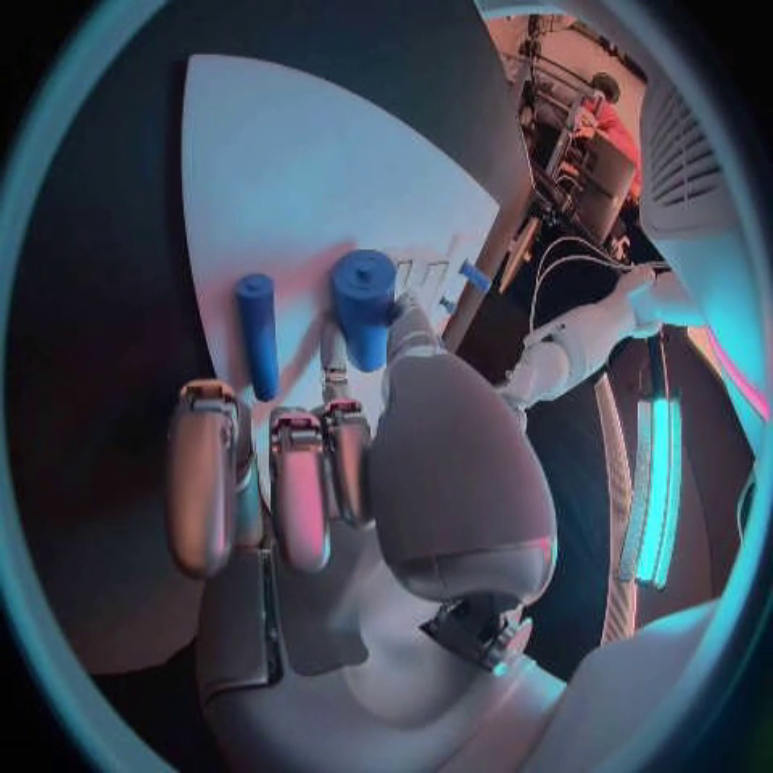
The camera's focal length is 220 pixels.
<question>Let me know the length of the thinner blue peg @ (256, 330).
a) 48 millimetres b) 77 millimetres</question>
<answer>a)</answer>
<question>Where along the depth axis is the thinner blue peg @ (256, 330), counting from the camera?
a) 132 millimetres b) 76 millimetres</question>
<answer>b)</answer>
